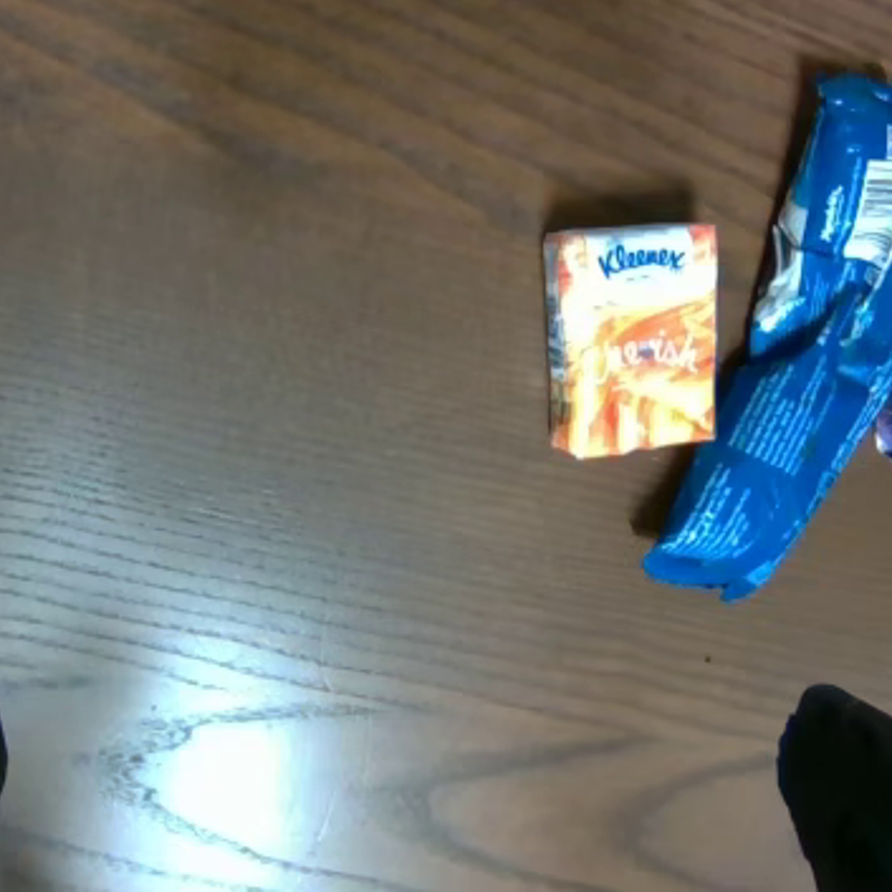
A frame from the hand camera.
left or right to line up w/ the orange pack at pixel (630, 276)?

right

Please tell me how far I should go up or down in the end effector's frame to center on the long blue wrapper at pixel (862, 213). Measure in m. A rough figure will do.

up 0.02 m

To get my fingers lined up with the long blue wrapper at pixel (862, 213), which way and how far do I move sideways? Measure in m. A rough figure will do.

right 0.16 m

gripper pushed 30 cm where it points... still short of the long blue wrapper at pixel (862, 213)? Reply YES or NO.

NO

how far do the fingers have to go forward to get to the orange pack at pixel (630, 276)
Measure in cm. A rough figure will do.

18 cm

